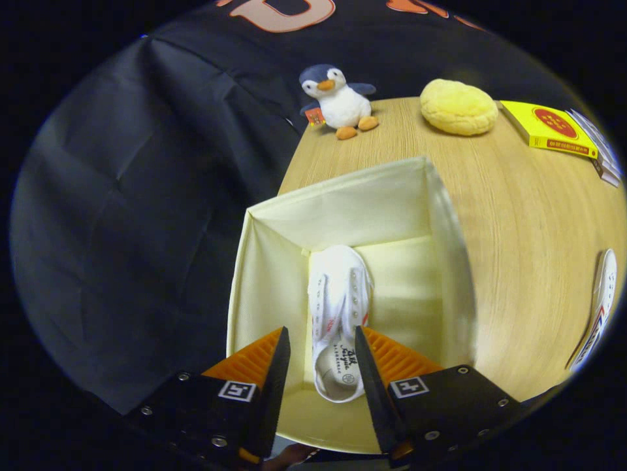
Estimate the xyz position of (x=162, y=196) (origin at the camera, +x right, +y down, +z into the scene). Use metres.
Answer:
(-0.476, -0.147, 0.547)

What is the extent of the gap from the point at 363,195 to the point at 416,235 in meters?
0.115

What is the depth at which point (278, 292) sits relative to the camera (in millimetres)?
291

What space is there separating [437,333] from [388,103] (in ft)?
1.992

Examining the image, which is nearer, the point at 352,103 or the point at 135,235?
the point at 352,103

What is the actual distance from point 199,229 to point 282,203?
54.4 cm

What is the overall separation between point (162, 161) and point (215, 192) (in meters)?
0.248

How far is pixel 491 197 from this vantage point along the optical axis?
25.0 cm

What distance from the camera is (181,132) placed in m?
0.548

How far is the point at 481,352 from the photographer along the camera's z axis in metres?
0.175

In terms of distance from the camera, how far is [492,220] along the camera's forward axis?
9.45 inches

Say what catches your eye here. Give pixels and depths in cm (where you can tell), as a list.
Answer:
- storage box (344, 203): 24.5 cm
- wooden table (520, 222)

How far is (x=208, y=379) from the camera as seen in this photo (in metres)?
0.067

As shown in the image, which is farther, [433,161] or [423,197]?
[433,161]

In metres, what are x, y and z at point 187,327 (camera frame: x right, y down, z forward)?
(-0.443, 0.361, 0.589)

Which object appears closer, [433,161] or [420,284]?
[420,284]

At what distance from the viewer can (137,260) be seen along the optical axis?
0.488m

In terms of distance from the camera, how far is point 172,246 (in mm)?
588
